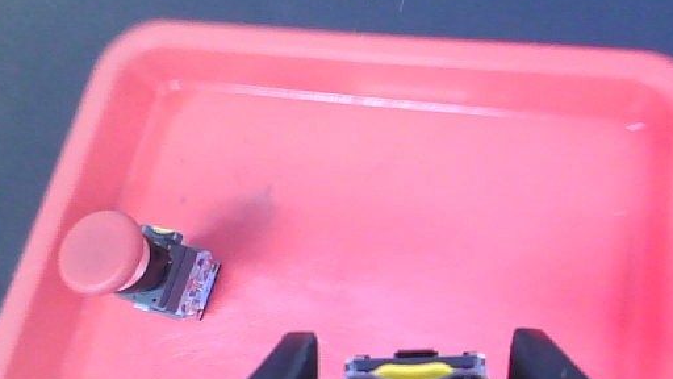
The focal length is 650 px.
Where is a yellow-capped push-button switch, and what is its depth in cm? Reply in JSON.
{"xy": [394, 373], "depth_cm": 11.1}
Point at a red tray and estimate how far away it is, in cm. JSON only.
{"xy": [392, 192], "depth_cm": 34.9}
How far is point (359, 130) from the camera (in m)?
0.365
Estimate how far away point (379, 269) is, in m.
0.336
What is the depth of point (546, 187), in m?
0.335
